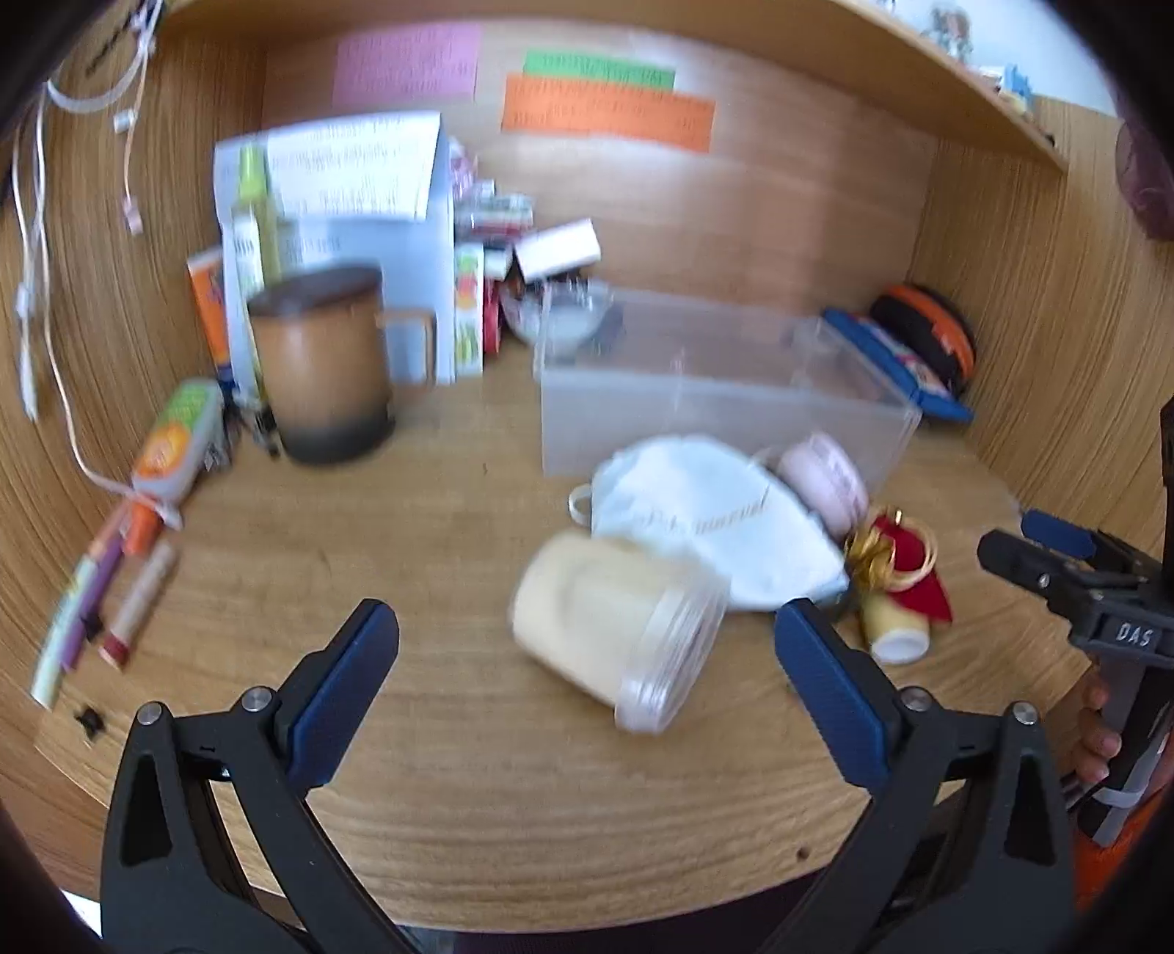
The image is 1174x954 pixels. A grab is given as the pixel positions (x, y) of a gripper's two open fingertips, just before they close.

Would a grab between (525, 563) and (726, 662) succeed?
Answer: Yes

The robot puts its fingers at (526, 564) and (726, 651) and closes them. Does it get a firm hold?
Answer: Yes

